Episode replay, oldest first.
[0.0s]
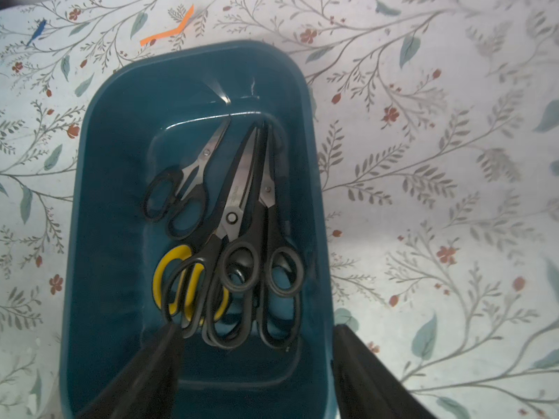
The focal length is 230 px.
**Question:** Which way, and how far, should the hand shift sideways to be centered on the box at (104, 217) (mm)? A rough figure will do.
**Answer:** Something like 121 millimeters to the left.

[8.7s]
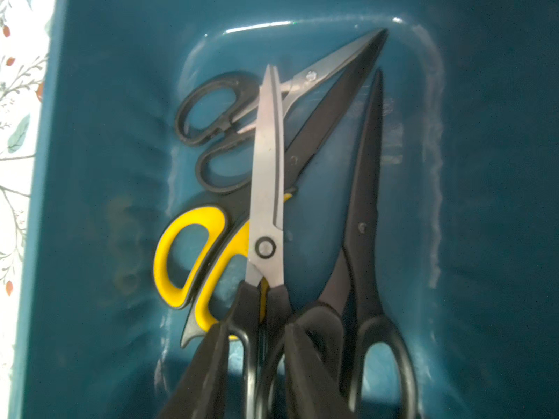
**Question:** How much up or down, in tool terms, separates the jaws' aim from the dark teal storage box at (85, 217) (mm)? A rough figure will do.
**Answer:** Shift 40 millimeters up to line up.

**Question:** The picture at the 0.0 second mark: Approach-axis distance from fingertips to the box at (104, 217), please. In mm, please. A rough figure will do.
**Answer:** 101 millimeters.

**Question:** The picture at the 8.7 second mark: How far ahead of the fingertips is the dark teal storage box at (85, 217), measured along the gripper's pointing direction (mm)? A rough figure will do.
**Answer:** Roughly 23 millimeters.

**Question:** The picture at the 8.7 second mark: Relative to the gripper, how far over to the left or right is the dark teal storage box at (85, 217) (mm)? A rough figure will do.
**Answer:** It's 72 millimeters to the left.

